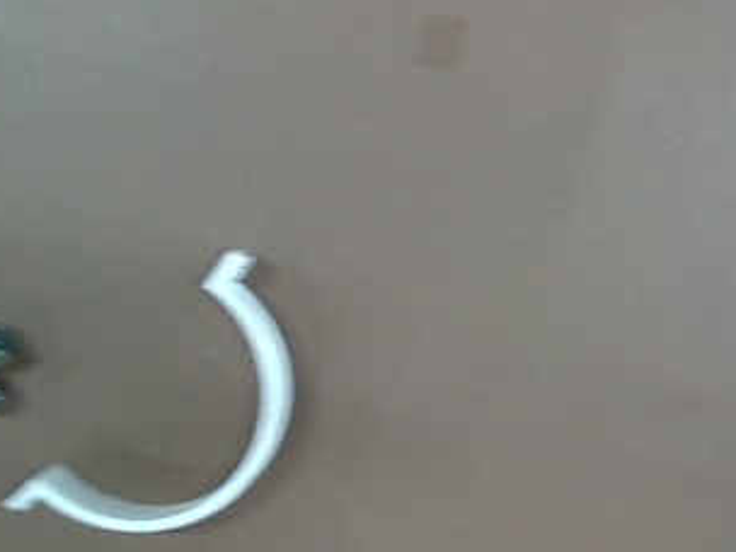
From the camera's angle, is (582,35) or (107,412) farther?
(107,412)

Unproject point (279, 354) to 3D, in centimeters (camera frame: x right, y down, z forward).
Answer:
(-4.8, 4.5, 56.1)

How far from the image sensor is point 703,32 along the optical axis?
51.9 cm

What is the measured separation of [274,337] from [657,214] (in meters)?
0.23

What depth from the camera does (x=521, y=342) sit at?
1.801 ft

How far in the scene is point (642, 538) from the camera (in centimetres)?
54.7

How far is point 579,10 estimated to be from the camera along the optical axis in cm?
52.9

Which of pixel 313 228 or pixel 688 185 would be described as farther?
pixel 313 228

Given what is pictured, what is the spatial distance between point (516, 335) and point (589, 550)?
0.452 ft

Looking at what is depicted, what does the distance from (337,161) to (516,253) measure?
117 millimetres

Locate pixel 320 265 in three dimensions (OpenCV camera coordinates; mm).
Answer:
(-25, -6, 562)

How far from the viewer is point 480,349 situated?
0.55 metres

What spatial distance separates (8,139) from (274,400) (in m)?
0.22

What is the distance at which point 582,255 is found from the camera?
0.54 metres

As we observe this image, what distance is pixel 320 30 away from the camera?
1.810 ft

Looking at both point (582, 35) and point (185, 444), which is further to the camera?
point (185, 444)

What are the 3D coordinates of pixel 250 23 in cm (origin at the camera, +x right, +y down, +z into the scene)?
(-6.5, -14.6, 55.7)

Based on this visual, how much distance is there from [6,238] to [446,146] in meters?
0.26

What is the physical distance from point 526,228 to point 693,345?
12.1 cm

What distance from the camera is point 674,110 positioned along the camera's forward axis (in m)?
0.53

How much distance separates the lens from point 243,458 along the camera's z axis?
57.7 cm
